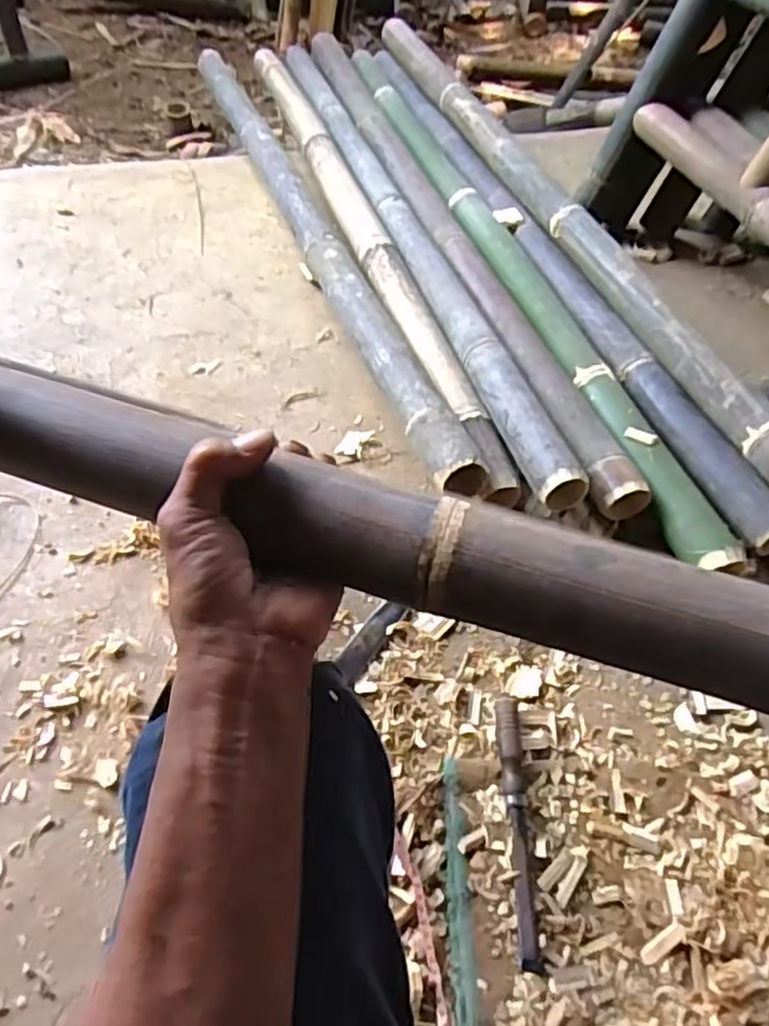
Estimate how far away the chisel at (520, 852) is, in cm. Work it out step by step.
Opposite edges: (503, 697), (534, 973)
True size ≈ 27.7 cm
Size in pixels = √((534 − 503)² + (973 − 697)²) = 278 px
Focal length ≈ 710 px
Depth = focal length × true size ÷ size in pixels = 710 × 27.7 ÷ 278 = 70.7 cm
